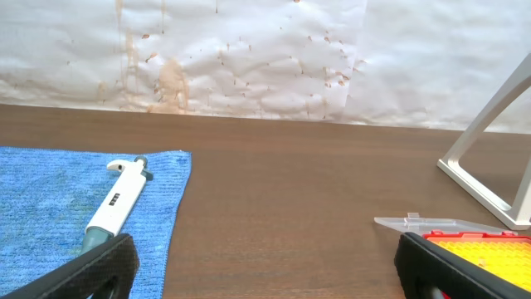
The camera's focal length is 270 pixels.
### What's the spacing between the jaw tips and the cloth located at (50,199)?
35.6 cm

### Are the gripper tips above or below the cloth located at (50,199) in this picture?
below

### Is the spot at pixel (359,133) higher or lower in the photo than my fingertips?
higher

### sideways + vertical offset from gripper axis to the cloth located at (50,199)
27.6 cm left; 13.0 cm down

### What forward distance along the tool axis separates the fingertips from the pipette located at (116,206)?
16.5 cm

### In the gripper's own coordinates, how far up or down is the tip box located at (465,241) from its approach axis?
13.2 cm down

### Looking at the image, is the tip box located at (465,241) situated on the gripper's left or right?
right

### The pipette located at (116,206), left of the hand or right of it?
left

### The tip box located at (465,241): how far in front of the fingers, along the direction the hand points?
14.7 cm

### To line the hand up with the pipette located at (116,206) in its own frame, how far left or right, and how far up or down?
17.6 cm left; 12.0 cm down

